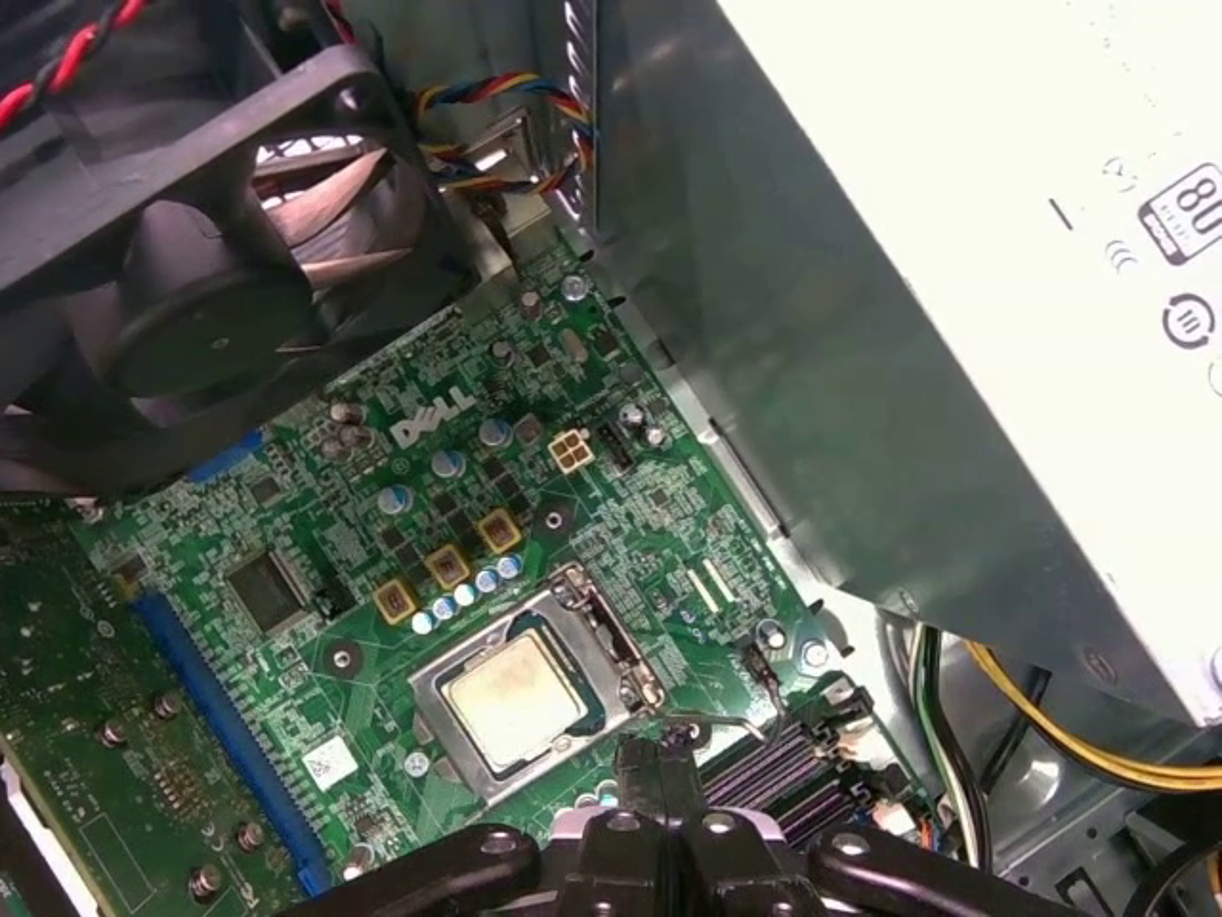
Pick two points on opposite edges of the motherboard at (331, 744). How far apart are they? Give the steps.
Physical size ~ 18.2 cm
Opposite edges: (93, 881), (744, 509)
Apparent size = sqrt((744 - 93)**2 + (881 - 509)**2) = 750 px
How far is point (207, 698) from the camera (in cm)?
21.6
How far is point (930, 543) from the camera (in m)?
0.134
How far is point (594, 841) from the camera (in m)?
0.098
